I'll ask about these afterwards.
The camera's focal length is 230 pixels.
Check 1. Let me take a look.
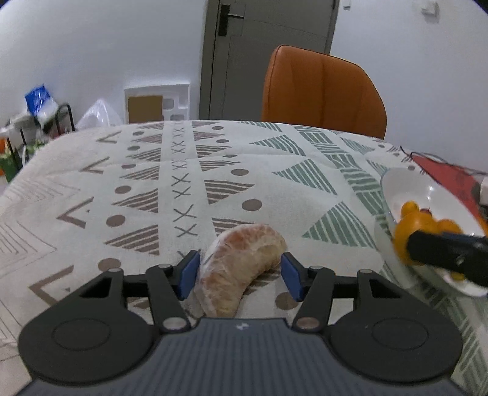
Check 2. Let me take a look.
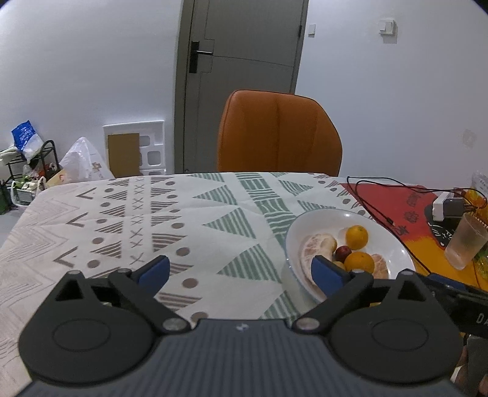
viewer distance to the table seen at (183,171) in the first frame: 23.9 cm
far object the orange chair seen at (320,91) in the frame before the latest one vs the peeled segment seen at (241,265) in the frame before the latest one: The orange chair
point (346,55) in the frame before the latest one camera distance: 113.4 cm
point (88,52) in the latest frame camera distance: 100.9 cm
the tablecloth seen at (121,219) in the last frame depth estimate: 32.3 cm
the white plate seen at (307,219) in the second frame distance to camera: 32.6 cm
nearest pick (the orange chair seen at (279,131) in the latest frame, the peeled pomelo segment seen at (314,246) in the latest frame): The peeled pomelo segment
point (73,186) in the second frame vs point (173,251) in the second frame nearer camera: Point (173,251) in the second frame
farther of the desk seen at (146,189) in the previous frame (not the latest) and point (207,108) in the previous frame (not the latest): Point (207,108) in the previous frame (not the latest)
